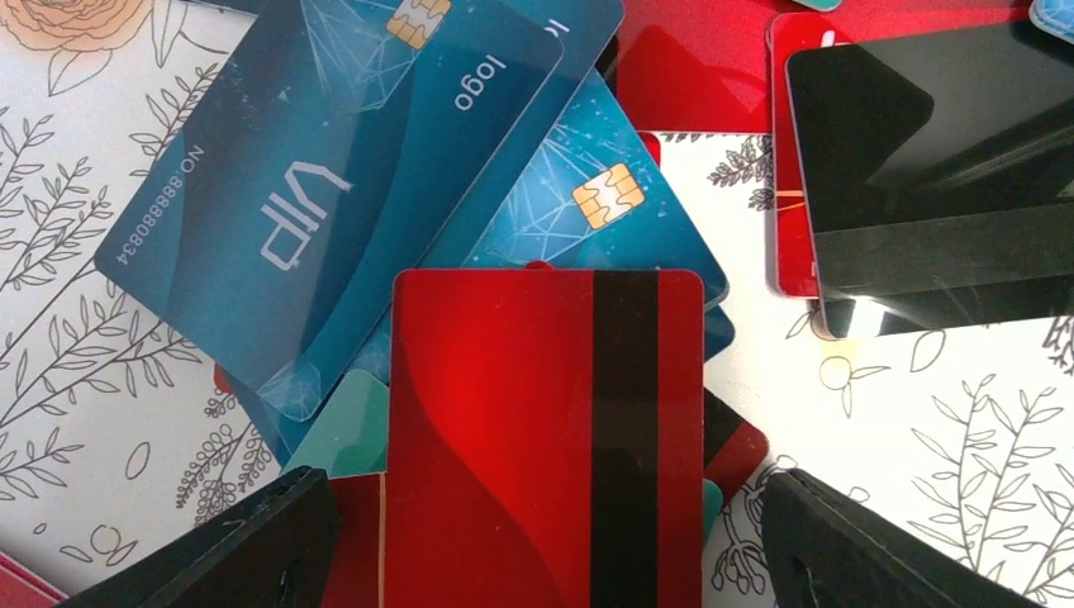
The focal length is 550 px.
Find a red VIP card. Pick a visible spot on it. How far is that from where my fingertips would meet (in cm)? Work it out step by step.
Where the fingertips would meet: at (549, 500), depth ~ 9.5 cm
Red VIP card: at (546, 452), depth ~ 9.0 cm
Forward = object depth - fingertip depth = 9.0 - 9.5 = -0.5 cm
Right of the fingertips ~ -0.1 cm
Down from the fingertips ~ -1.0 cm
Total distance = sqrt(forward**2 + right**2 + down**2) = sqrt((-0.5)**2 + (-0.1)**2 + (-1.0)**2) = 1.1 cm
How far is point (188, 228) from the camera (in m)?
0.104
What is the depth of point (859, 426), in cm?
9.8
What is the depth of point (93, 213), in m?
0.112
